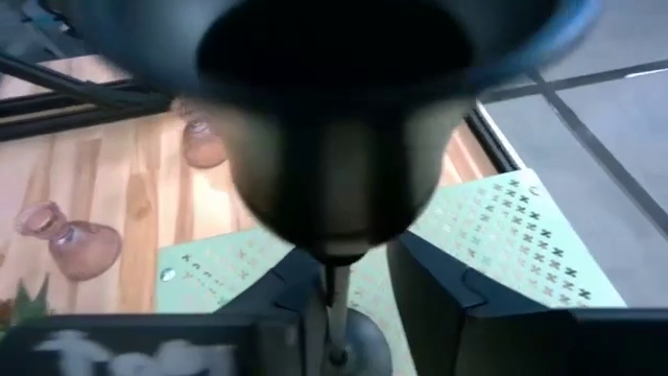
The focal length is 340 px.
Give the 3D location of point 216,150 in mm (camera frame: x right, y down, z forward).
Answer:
(-164, -51, 483)

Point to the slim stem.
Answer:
(332, 304)

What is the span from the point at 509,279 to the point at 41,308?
381mm

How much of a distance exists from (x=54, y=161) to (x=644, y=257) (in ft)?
5.79

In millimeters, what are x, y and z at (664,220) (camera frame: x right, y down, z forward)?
(1318, 136, 1328)

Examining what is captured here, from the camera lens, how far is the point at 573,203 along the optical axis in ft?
4.53

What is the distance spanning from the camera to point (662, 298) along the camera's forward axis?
1.17 m

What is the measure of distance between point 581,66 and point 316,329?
236.0 centimetres

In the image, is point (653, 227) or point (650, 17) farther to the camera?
point (650, 17)

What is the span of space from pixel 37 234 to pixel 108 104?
9.83 inches

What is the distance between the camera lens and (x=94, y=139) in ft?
1.65

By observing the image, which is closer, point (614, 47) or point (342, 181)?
point (342, 181)

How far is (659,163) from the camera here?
4.860 ft

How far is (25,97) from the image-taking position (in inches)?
20.83

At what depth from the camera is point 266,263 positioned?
0.828 feet

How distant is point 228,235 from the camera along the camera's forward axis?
26.5cm

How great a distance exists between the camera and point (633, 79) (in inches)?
70.35

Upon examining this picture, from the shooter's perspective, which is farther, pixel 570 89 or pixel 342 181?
pixel 570 89
